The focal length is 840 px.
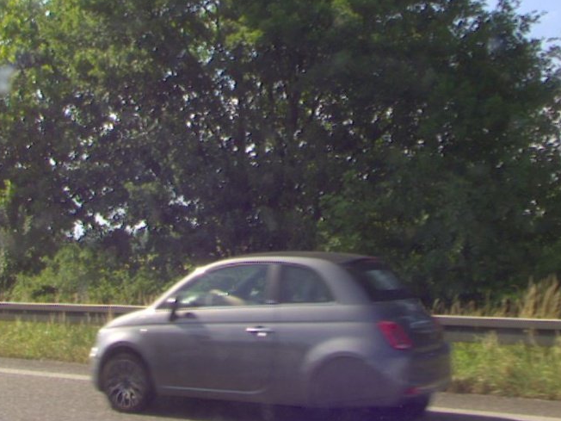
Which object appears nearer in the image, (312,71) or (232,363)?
(232,363)

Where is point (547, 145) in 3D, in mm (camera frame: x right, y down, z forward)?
(3841, -881, 12760)

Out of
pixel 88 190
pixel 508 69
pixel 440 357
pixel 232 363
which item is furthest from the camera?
pixel 88 190

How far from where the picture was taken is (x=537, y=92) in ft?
46.2

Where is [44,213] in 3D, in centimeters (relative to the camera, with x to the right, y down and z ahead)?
(-552, 6, 1932)

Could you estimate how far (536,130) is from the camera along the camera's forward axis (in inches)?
528

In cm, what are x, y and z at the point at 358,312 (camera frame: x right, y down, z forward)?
(63, 81, 704)

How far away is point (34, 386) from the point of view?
963 centimetres

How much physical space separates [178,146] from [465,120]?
572 cm

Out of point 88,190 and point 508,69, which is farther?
point 88,190

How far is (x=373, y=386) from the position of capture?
22.6 feet

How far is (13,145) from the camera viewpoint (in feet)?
67.5

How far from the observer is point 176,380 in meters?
7.87

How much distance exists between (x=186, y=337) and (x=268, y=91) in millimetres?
11223

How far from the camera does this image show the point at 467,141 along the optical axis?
16.0 meters

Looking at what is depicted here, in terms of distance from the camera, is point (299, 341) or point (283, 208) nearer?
point (299, 341)

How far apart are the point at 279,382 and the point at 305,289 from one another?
804 millimetres

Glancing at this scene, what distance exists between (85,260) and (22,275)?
195 centimetres

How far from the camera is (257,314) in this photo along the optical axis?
291 inches

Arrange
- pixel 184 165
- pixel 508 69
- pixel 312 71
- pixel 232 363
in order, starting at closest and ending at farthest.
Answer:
pixel 232 363
pixel 312 71
pixel 508 69
pixel 184 165

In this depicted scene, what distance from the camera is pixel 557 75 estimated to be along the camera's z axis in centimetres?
1517

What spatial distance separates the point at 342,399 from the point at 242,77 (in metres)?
11.5

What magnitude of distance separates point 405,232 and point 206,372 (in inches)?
364
